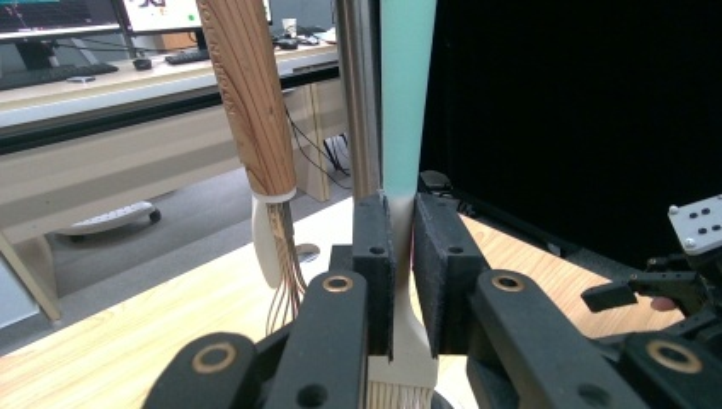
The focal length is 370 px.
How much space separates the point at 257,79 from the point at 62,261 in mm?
1915

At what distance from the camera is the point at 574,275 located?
481mm

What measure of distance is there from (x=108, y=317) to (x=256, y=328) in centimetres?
20.3

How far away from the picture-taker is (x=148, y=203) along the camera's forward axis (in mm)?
1744

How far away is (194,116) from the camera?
1325 mm

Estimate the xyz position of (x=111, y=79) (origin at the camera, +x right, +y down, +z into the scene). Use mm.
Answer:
(-808, -406, 1185)

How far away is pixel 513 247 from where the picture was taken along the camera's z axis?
540 millimetres

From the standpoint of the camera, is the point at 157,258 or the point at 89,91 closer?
the point at 89,91

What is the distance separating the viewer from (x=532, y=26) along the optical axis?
3.167 feet

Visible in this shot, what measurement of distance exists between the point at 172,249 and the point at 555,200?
57.86 inches

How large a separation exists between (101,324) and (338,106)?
1374mm

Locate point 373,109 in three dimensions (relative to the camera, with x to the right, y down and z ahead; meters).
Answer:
(0.005, -0.042, 0.165)

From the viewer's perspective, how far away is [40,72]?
4.151ft

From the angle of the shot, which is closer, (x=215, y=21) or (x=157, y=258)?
(x=215, y=21)

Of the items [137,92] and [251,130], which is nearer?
[251,130]

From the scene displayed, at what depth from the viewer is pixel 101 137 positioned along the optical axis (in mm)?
1172

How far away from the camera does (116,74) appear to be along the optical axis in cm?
125.5

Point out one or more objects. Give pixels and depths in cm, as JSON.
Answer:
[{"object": "teal brush", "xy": [406, 103], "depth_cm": 8.8}, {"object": "wooden-handled whisk", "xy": [249, 94], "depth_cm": 11.2}]
